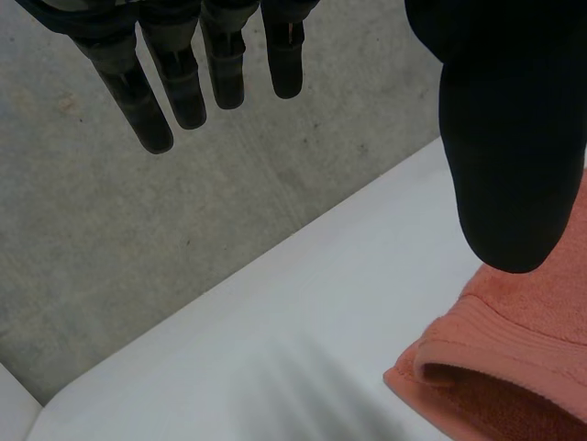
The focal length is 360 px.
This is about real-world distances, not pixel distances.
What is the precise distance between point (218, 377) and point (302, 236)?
1.144 feet

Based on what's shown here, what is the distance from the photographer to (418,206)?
1.789 feet

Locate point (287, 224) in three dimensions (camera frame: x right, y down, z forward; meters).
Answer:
(-0.014, 0.002, 0.755)

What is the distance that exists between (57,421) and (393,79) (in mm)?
885

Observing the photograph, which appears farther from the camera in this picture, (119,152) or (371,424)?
(119,152)

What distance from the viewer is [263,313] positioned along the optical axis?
490 millimetres

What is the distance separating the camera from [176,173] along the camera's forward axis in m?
0.67

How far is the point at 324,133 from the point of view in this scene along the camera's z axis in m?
0.76

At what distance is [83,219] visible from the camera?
0.62 metres

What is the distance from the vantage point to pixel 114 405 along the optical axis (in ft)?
1.55

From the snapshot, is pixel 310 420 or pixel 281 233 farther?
pixel 281 233

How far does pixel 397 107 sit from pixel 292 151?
0.907 feet

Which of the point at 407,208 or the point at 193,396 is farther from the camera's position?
the point at 407,208

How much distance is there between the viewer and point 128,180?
64.1cm

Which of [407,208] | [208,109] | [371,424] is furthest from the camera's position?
[208,109]

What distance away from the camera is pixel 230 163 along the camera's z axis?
2.299 ft

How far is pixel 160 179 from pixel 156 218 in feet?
0.23

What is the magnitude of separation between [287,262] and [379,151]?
14.35 inches

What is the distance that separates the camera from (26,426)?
55.0 centimetres

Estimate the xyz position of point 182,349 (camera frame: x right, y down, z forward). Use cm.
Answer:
(-16.3, 18.2, 51.9)

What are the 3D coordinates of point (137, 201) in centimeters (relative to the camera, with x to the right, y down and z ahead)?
(-28.5, -4.0, 65.0)

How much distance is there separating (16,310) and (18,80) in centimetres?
37.8

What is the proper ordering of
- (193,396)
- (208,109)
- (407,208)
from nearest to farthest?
(193,396) → (407,208) → (208,109)
